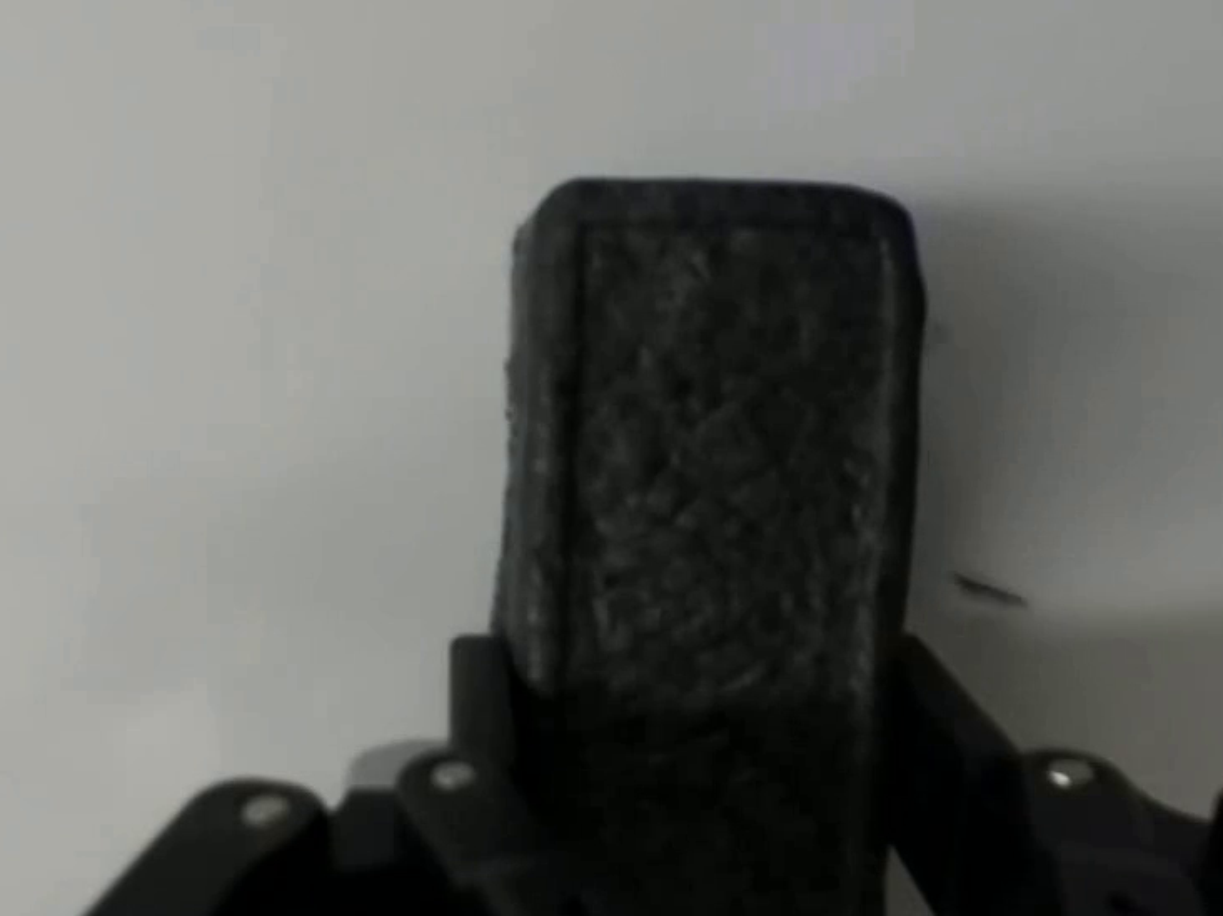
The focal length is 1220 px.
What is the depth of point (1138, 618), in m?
0.191
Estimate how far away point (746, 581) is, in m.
0.146
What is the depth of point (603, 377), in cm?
14.5
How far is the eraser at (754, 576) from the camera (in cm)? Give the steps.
Real size: about 4.9 cm
Edge pixels: (500, 561), (906, 586)
Size in pixels = sqrt((906 - 500)^2 + (586 - 561)^2) = 407 px
Depth = focal length * real size / size in pixels = 1220 * 4.9 / 407 = 14.7 cm
